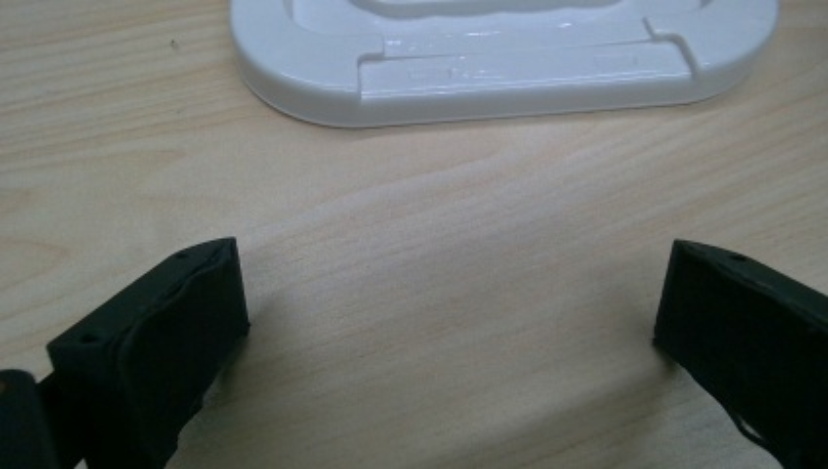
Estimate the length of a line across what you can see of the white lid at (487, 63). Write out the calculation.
Real size ≈ 14.6 cm
Edge pixels: (239, 63), (750, 63)
Apparent size = 750 − 239 = 511 px
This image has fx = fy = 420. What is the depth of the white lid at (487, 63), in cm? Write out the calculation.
Distance = focal length × real size / apparent size = 420 × 14.6 / 511 = 12.0 cm
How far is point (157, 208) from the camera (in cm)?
11.1
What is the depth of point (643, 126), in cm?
12.2
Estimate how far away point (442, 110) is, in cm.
11.8
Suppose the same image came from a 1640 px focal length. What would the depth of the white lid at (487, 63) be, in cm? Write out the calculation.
Distance = focal length × real size / apparent size = 1640 × 14.6 / 511 = 46.9 cm
